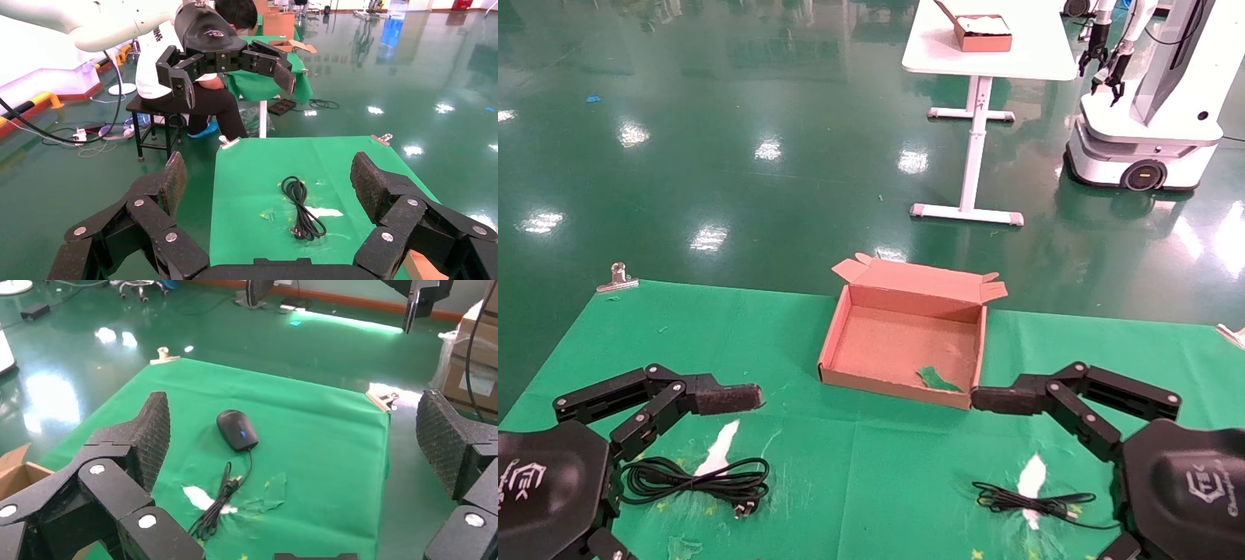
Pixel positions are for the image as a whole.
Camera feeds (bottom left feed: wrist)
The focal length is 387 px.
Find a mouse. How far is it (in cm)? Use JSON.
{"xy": [235, 429], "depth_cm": 72.9}
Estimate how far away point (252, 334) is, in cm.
286.7
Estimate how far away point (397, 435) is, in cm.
198.1
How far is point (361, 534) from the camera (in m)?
0.584
